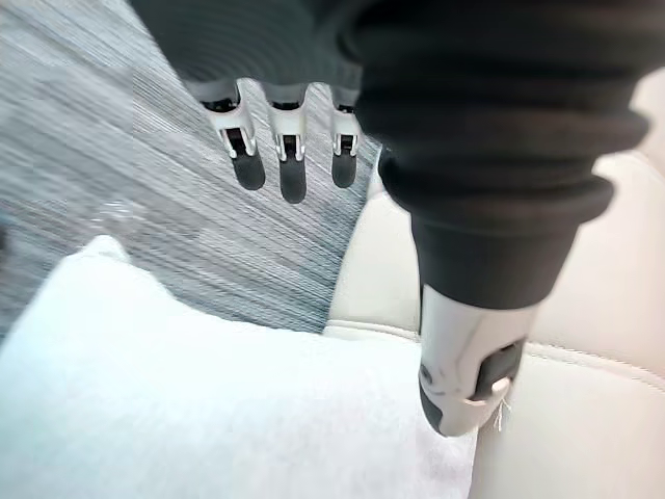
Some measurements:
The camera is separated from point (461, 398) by 8.5 centimeters.
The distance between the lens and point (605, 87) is 4.3 centimeters.
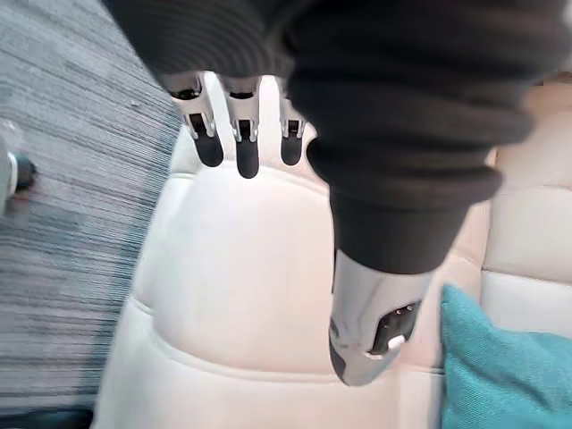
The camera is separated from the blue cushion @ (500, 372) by 36.2 centimeters.
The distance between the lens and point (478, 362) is 38.0 centimeters.
